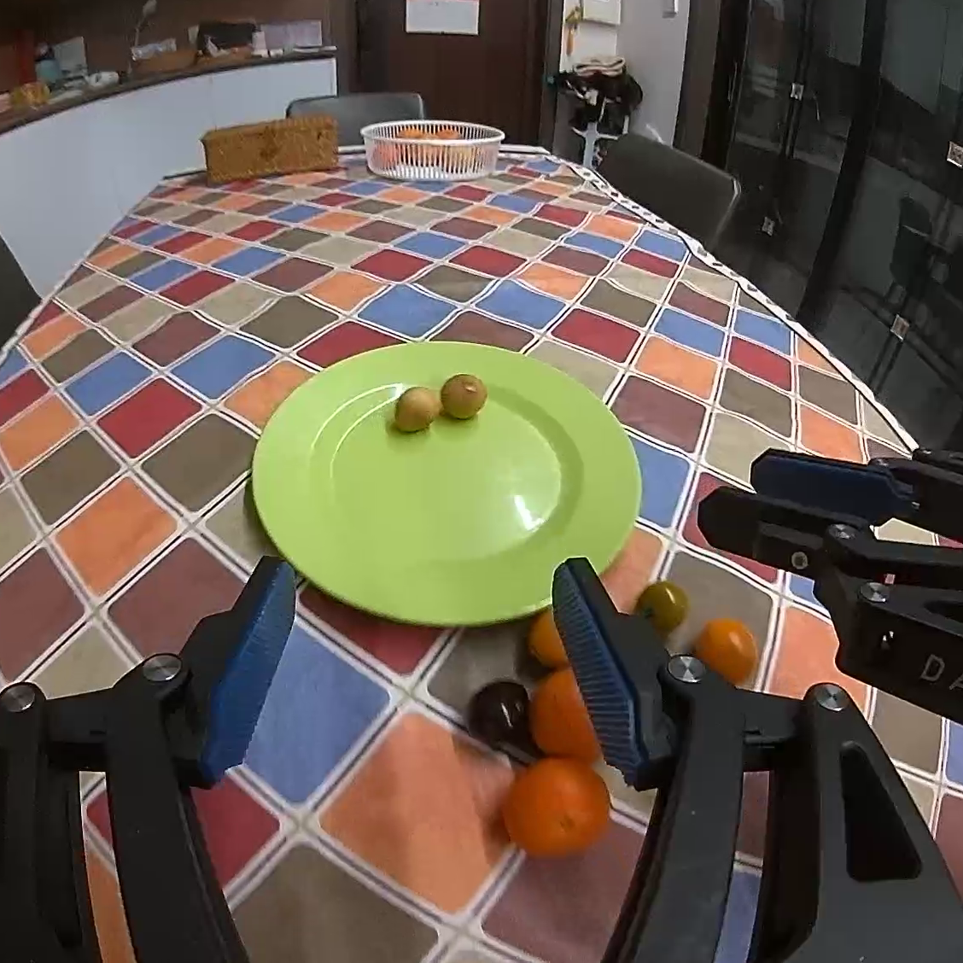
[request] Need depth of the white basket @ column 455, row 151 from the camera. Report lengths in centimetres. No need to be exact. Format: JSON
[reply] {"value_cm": 82}
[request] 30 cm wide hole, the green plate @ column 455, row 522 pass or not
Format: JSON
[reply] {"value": true}
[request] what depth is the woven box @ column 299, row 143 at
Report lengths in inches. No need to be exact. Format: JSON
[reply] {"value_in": 33}
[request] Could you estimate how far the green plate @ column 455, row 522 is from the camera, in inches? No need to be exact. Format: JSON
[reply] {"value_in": 11}
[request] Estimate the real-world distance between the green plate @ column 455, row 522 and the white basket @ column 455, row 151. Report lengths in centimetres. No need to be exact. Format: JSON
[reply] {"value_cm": 76}
